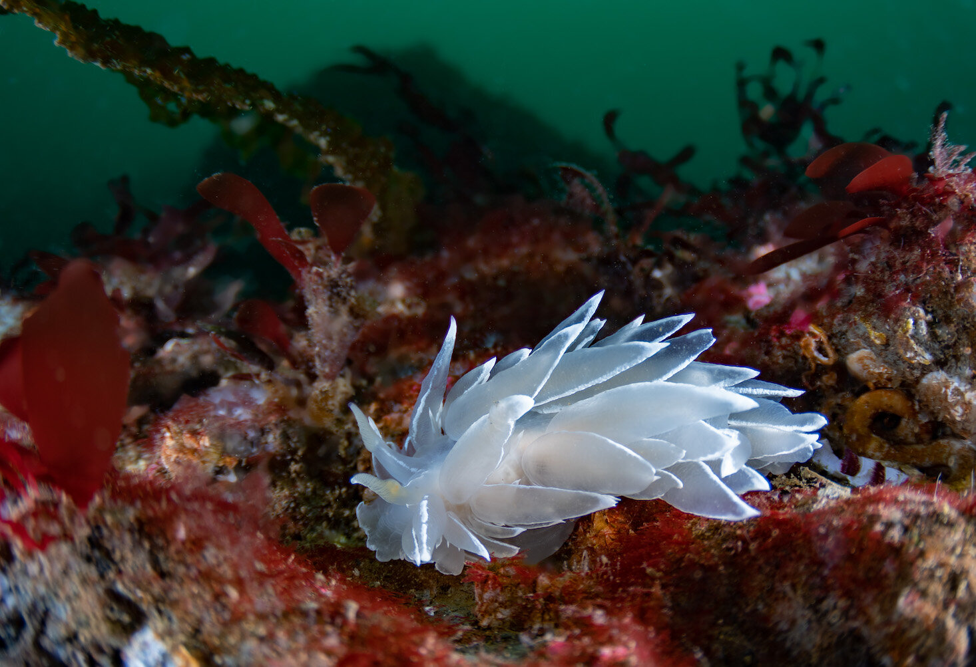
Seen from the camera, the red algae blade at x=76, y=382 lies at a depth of 3.5 inches.
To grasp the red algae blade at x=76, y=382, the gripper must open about 0.6 inches.
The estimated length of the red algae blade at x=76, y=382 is 1.5 inches.
